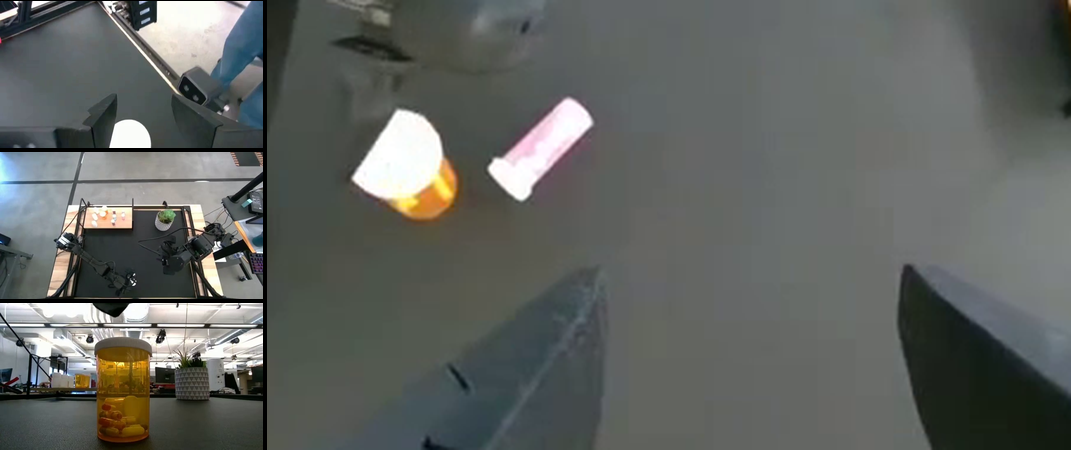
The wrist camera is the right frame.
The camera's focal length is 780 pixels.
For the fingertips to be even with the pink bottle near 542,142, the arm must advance 12.9 inches.
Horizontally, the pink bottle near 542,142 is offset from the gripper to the left.
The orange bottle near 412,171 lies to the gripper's left.
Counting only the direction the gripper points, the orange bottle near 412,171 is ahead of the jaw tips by 10.5 inches.
